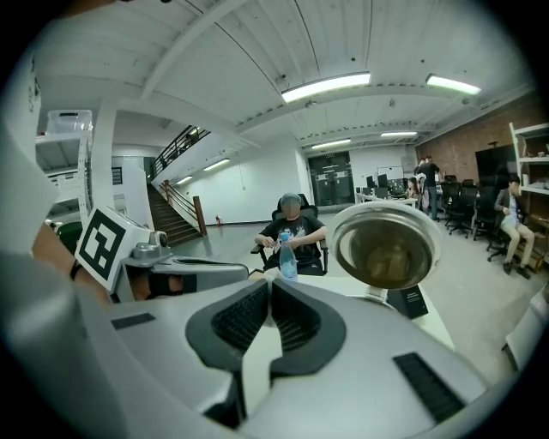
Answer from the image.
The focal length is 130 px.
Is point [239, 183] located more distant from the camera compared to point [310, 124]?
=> yes
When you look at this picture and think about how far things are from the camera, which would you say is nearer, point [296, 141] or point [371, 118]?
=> point [371, 118]
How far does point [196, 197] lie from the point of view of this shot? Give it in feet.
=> 11.8 ft
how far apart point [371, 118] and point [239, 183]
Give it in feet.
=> 14.6 ft
